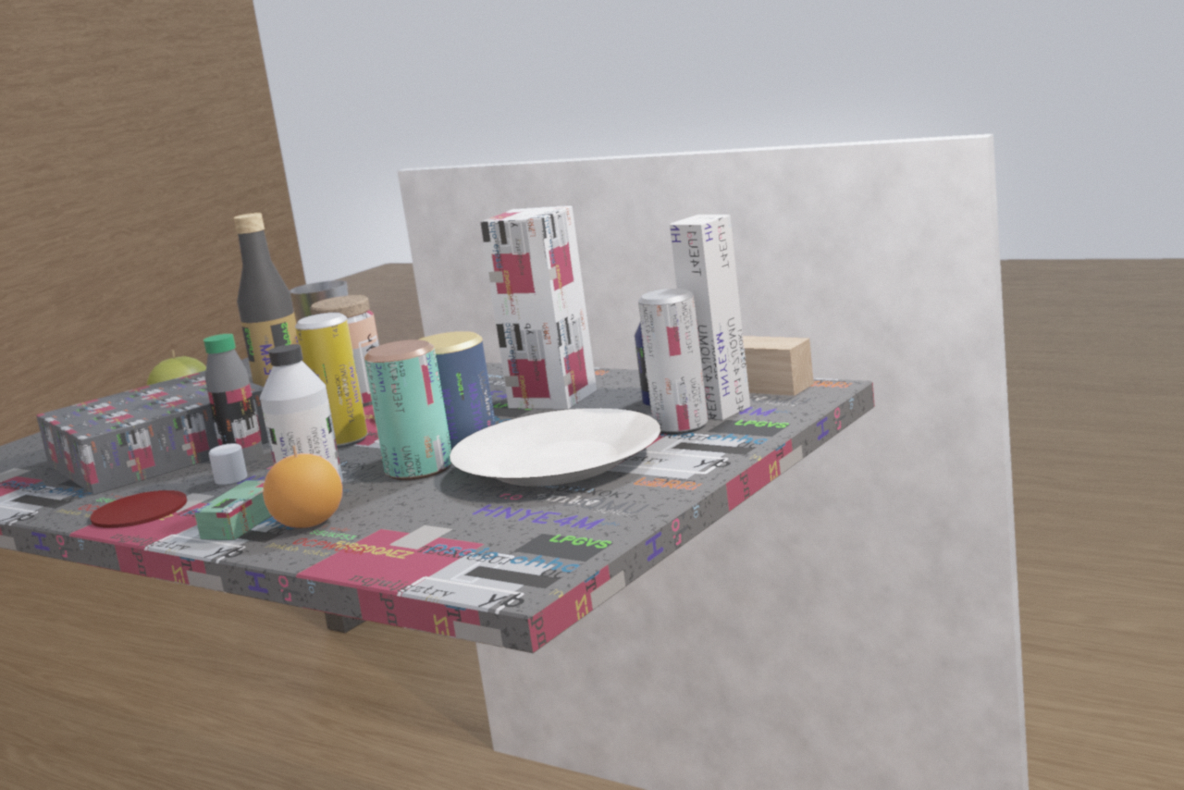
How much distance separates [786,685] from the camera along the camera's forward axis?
205.3 cm

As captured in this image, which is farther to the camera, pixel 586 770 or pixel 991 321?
pixel 586 770

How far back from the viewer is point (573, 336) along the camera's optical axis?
4.912ft

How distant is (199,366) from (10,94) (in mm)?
3570

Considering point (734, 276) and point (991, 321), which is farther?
point (991, 321)

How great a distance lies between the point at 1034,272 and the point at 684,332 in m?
4.512

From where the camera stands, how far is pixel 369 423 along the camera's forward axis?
60.66 inches

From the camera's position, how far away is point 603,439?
4.433ft

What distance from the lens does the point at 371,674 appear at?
2.820 m

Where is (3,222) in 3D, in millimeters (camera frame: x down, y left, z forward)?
(-575, 1961, 4684)

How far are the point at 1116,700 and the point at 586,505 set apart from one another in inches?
59.57

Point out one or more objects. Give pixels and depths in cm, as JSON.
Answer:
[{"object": "cylinder", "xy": [228, 464], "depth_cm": 138.2}]

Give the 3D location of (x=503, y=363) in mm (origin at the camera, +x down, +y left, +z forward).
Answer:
(-34, 95, 1508)

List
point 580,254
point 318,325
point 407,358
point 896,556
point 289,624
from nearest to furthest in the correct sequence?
point 407,358, point 318,325, point 896,556, point 580,254, point 289,624

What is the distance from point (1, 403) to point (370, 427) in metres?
3.550

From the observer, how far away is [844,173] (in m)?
1.765

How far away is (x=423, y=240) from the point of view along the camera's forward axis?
2.206 m

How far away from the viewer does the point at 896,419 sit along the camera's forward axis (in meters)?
1.824
